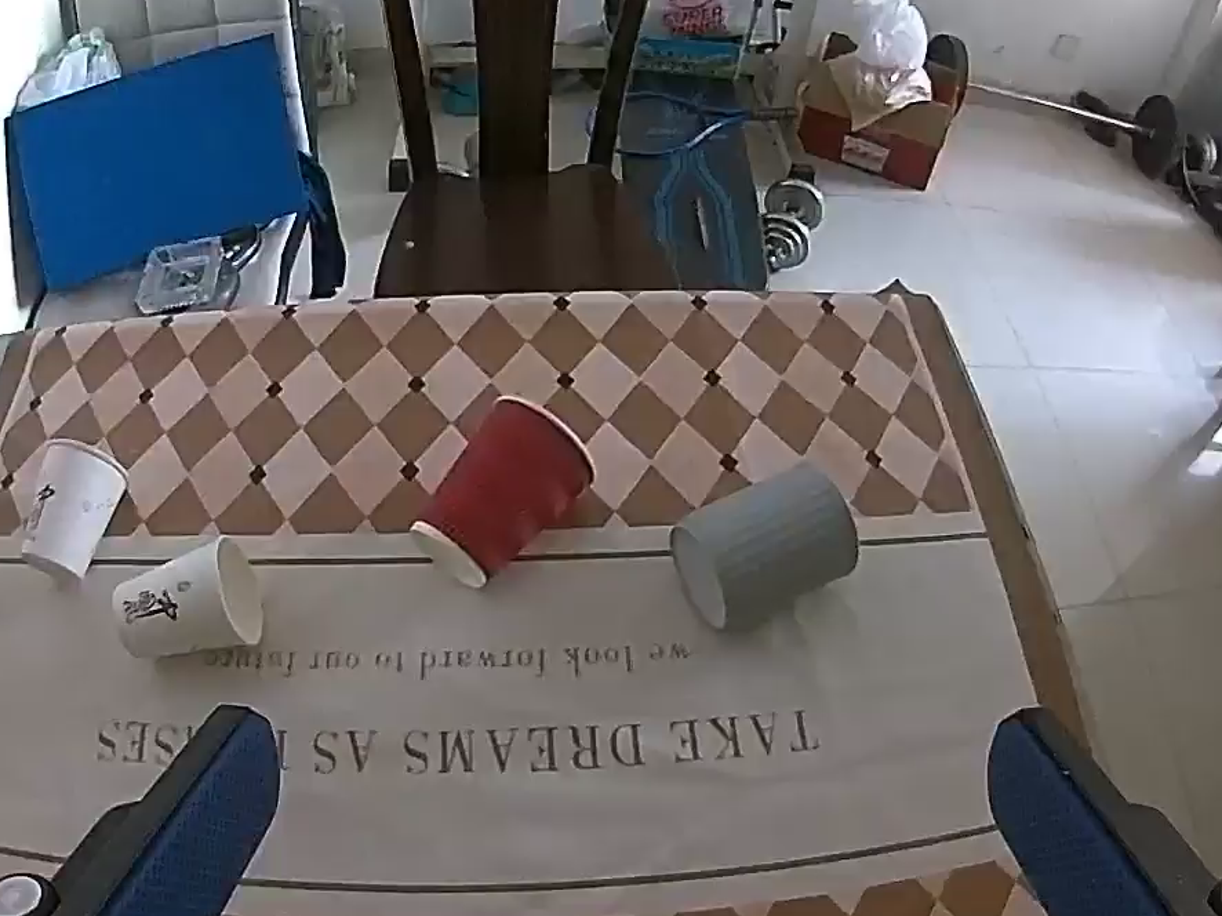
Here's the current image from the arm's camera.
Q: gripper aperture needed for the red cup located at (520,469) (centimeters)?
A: Somewhere near 7.3 cm.
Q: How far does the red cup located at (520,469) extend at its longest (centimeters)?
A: 12.0 cm end to end.
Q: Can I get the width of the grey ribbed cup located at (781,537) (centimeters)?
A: roughly 7.6 cm
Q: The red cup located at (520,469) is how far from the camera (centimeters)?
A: About 53.6 cm.
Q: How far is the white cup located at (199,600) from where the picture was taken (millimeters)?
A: Maybe 469 mm.
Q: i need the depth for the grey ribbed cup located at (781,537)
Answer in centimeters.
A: 51.9 cm, roughly.
